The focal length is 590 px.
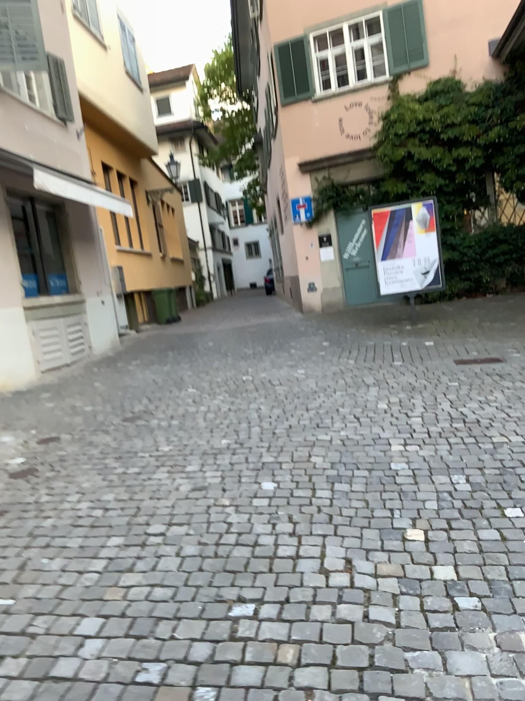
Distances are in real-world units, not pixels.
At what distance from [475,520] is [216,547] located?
127cm

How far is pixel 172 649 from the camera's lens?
80.0 inches

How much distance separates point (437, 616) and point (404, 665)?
1.04ft

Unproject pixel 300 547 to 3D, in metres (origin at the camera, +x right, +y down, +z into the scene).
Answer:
(0.18, 0.94, 2.68)

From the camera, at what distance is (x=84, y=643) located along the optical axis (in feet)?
6.95

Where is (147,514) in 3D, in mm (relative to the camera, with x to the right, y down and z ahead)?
(-612, 924, 3150)

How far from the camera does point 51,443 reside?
15.3 feet

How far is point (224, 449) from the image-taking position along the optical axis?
4137 millimetres

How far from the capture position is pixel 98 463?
412cm

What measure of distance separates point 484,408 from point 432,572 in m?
2.42

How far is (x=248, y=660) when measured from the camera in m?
1.93

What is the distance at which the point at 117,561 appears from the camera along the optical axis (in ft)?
8.80

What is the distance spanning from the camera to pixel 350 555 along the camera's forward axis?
2.58m

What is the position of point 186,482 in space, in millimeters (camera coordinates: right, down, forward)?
(-461, 850, 3582)

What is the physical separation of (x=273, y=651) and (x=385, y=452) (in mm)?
2049

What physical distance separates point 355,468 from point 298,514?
709 millimetres

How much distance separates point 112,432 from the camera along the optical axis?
15.6 feet
